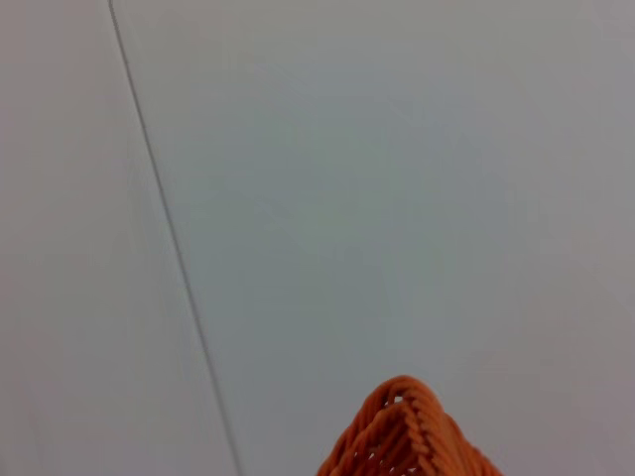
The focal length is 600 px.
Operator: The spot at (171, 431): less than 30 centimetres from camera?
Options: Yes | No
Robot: No
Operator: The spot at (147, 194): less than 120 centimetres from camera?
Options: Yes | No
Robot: Yes
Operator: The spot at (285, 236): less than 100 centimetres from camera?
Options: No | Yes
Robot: Yes
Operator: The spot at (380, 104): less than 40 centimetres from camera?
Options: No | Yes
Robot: No
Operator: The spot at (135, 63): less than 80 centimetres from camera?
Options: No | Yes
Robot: Yes
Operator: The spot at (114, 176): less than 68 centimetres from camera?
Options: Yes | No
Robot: Yes
